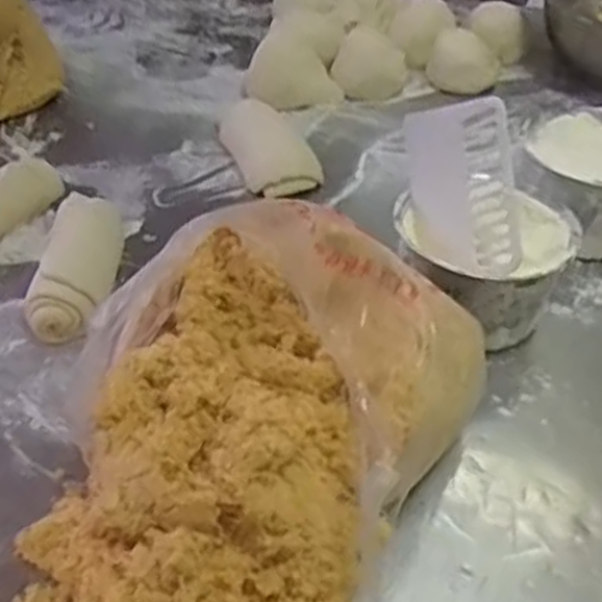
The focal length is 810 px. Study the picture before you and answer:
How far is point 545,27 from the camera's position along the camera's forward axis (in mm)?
1169

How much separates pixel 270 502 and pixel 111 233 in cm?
39.5

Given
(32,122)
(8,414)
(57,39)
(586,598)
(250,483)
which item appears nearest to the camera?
(250,483)

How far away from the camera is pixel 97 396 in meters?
0.54

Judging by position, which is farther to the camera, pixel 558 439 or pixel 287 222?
pixel 558 439

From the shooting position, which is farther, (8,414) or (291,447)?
(8,414)

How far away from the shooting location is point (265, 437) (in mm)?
485

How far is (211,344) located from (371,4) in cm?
76.0

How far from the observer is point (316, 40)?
1098 mm

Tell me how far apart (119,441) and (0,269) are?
346 mm

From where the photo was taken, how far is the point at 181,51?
45.01 inches

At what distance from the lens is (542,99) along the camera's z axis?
3.574ft

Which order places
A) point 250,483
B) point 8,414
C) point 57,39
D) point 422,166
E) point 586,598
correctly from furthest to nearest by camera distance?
1. point 57,39
2. point 422,166
3. point 8,414
4. point 586,598
5. point 250,483

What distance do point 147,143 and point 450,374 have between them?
1.735 feet

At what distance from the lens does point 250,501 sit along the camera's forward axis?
47.4cm

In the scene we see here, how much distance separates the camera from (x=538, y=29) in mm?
1168

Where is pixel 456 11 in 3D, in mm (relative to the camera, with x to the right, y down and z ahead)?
(217, -406, 1229)

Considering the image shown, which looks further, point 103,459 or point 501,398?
point 501,398

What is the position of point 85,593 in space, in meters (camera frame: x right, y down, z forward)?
(-0.135, 0.184, 0.484)

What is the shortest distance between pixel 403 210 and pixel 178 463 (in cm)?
34.6

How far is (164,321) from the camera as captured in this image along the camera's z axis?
57.0 cm

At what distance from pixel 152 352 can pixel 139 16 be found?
2.701 feet

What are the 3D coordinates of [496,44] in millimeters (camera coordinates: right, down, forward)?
(247, -326, 1112)
